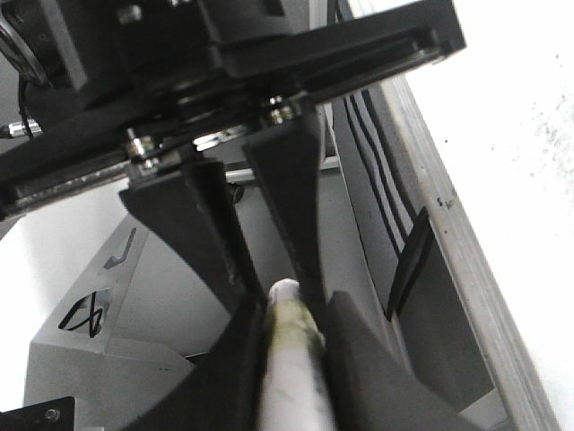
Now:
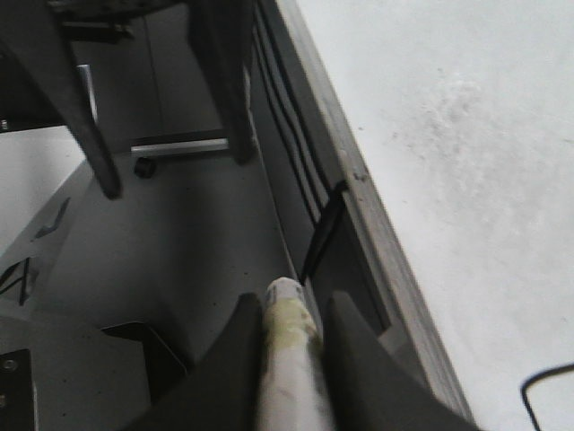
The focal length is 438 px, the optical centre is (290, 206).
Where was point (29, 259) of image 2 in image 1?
[95, 294]
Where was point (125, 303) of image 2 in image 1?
[212, 328]
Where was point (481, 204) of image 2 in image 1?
out of view
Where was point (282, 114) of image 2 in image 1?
[361, 131]
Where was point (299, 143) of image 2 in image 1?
[379, 161]
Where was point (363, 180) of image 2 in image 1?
[449, 205]
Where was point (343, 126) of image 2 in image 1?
[424, 138]
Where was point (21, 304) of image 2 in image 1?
[92, 337]
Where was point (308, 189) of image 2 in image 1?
[391, 213]
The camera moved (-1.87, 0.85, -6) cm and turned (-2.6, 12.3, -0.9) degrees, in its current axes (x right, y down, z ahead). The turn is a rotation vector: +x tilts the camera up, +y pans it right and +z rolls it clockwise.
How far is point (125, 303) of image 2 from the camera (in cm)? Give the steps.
In image 1: (212, 328)
Lens distortion: small
Corrected for the turn = (212, 328) rotated by (2.6, -12.3, 0.9) degrees = (109, 312)
Parallax in x = 109 − 125 = -16 px
Pixels from centre = 109 − 290 = -181 px
Depth = (focal length × move right − pixels from centre × move ahead) / parallax = (438 × (-1.87) − (-181) × (-6)) / (-16) = (-819.06 − 1086) / (-16) = -1905.06 / (-16) = 119.1 cm
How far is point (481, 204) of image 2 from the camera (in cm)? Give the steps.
In image 1: out of view, so can't triangulate
Estimated depth ≈ 28.0 cm
